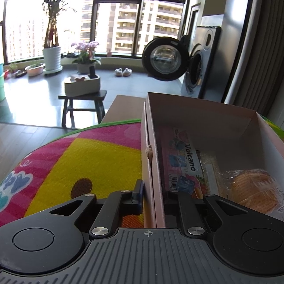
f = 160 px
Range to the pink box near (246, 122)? 24.0 centimetres
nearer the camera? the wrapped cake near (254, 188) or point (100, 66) The wrapped cake near (254, 188)
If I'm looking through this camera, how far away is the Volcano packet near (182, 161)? 18.6 centimetres
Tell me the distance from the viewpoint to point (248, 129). 24.4 centimetres
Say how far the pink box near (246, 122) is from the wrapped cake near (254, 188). 14.3 centimetres
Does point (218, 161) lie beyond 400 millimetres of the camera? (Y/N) N
